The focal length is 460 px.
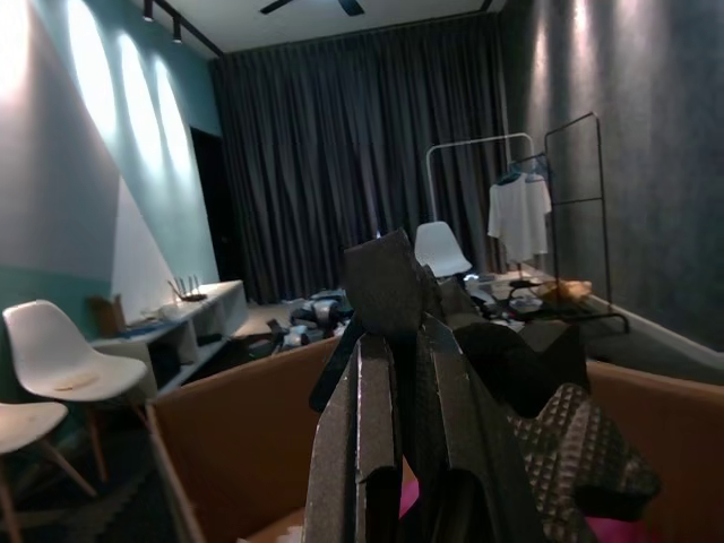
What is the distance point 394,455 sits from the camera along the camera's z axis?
6.9 cm

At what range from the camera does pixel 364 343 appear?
0.10 m

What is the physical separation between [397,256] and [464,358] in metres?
0.04

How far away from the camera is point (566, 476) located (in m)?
0.10

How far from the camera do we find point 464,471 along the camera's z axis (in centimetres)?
6.7

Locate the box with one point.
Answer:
[238, 453]

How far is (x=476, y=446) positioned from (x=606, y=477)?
0.177ft

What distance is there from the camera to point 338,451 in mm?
72

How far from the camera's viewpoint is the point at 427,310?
0.11 meters

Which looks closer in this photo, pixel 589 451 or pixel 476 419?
pixel 476 419

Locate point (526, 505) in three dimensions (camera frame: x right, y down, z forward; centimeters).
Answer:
(2.3, 3.4, 6.4)

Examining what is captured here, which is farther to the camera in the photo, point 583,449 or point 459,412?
point 583,449

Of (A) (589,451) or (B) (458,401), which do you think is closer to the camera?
(B) (458,401)

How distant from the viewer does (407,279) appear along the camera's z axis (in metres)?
0.11

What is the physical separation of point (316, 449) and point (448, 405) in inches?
0.90

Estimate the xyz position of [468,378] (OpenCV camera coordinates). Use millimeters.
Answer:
(19, 21, 83)

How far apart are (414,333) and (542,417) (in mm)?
43

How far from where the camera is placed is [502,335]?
0.402 ft
